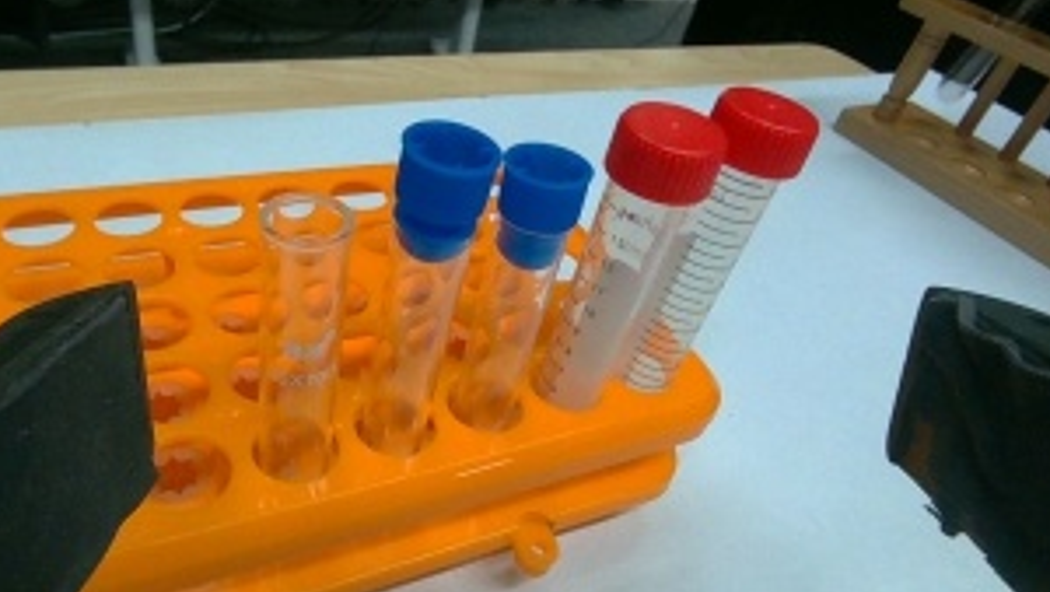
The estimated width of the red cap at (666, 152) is 2 centimeters.
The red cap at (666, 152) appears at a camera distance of 14 centimeters.
